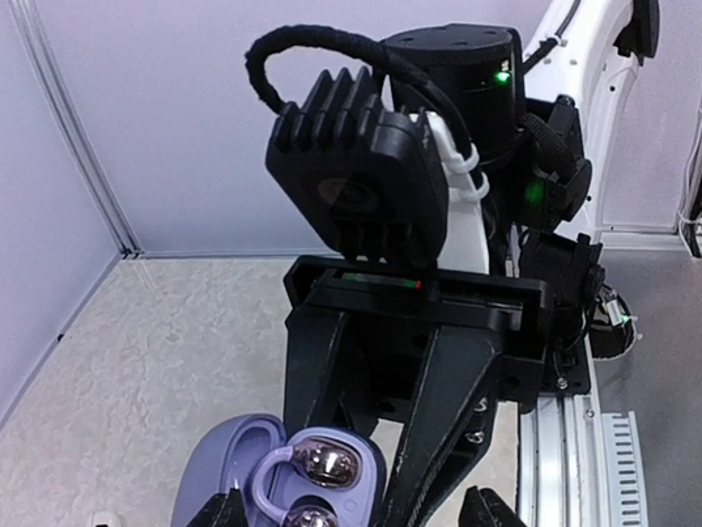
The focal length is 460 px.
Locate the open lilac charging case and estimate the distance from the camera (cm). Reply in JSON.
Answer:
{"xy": [234, 460], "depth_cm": 10.0}

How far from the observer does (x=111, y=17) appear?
1.918ft

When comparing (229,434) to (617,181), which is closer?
(229,434)

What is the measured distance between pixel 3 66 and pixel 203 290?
0.521 meters

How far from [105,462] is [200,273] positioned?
0.349 meters

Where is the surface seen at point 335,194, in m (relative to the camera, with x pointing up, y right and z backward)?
(0.016, -0.004, -0.108)

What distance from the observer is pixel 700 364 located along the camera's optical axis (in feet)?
1.409

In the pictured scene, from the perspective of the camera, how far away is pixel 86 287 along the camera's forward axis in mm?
780

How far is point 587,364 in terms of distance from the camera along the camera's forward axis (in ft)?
1.531

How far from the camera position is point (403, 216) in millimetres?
109

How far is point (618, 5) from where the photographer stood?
0.939ft

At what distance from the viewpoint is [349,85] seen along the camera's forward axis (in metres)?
0.097

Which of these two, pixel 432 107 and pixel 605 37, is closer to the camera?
pixel 432 107

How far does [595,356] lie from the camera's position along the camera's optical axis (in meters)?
0.479

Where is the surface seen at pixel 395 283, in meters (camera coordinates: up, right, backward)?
(-0.007, 0.015, -0.159)

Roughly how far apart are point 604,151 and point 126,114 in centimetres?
70.9

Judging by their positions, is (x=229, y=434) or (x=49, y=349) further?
(x=49, y=349)

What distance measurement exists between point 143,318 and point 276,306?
0.226 meters
